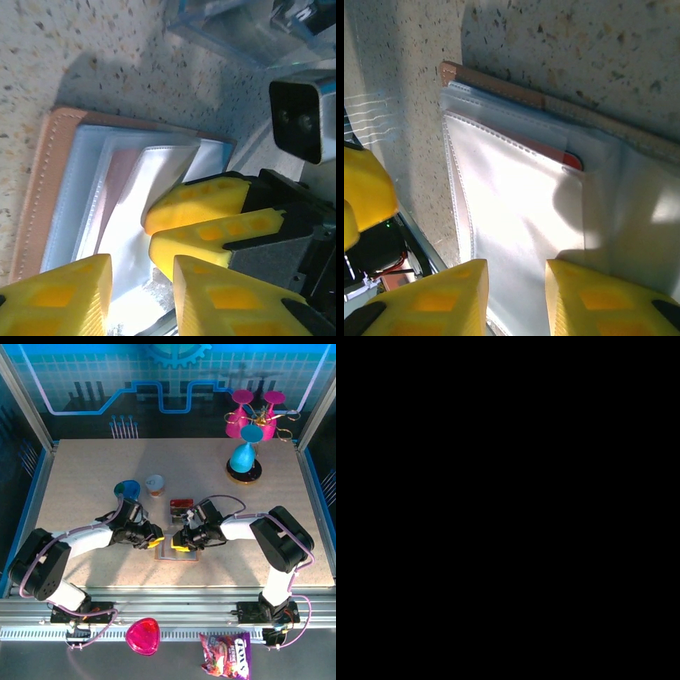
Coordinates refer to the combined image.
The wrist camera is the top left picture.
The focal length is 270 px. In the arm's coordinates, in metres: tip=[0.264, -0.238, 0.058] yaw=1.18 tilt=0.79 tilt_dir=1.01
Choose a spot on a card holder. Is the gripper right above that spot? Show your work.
Card holder: at (44, 204)
Going straight down, the gripper lands at: (75, 210)
Gap right in the picture ≈ -0.011 m
Gap up in the picture ≈ 0.008 m
Picture right, in the arm's axes = (cos(yaw), sin(yaw)) = (cos(1.18), sin(1.18)) = (0.381, 0.925)
Picture up, in the arm's axes = (-sin(yaw), cos(yaw)) = (-0.925, 0.381)
Move = gap right · picture right + gap up · picture up = -0.011 · (0.381, 0.925) + 0.008 · (-0.925, 0.381) = (-0.012, -0.007) m
New position = tip + move = (0.264, -0.238) + (-0.012, -0.007) = (0.252, -0.245) m
Distance to move = √((-0.012)² + (-0.007)²) = 0.014 m
Lined up (within 0.02 m)? 0.014 < 0.02, so yes
